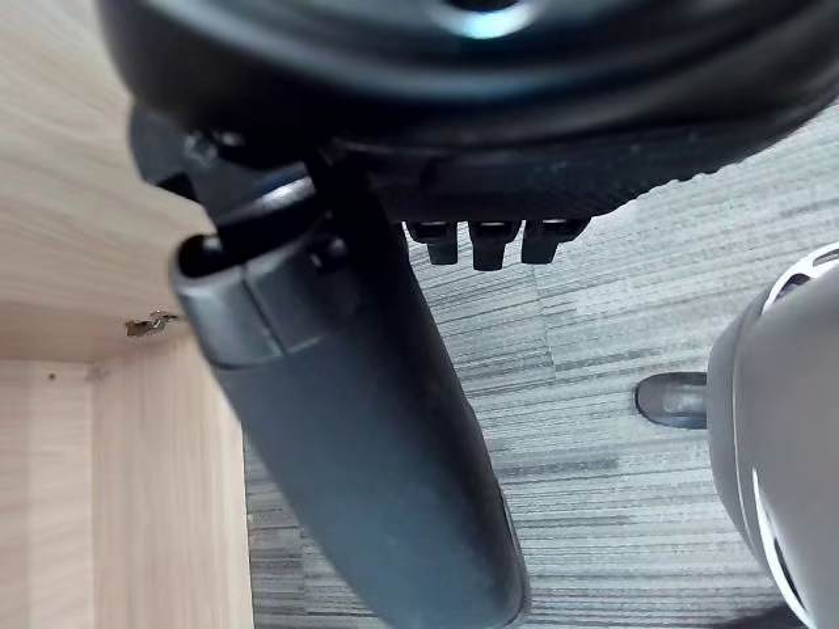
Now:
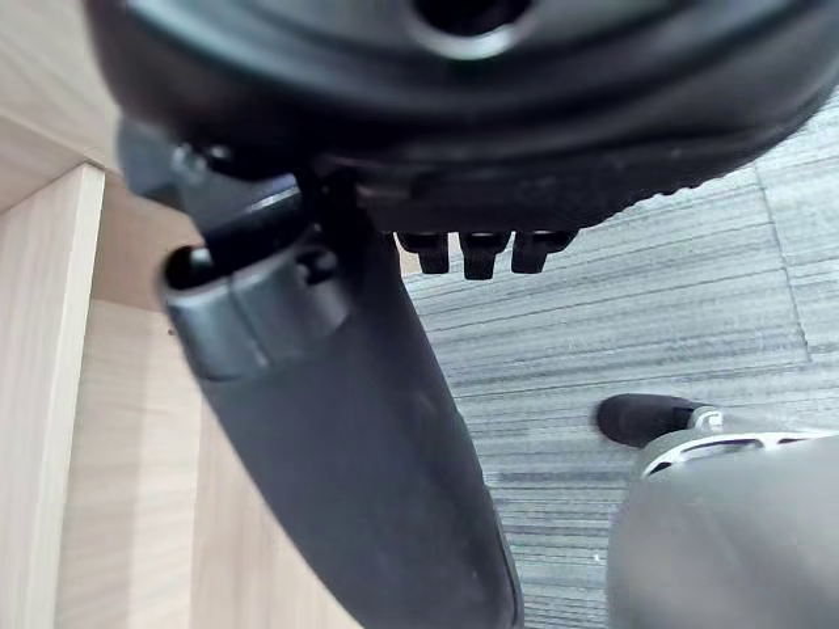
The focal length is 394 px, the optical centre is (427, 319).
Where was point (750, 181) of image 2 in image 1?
hidden
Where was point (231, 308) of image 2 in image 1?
moved
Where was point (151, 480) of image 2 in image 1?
[43, 515]
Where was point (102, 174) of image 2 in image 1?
out of view
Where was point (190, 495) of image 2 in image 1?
[86, 525]
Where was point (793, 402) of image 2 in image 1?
[550, 415]
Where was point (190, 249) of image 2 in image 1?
on the gripper
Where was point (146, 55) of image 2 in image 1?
on the gripper
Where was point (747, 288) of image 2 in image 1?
[519, 319]
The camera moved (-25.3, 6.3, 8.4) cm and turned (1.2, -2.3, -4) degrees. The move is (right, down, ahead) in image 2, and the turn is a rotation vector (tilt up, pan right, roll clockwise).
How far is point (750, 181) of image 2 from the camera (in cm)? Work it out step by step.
In image 1: hidden, so can't triangulate
Depth ≈ 53.6 cm
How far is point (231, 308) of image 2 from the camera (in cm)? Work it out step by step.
In image 1: it moved, so can't triangulate
Depth ≈ 4.9 cm
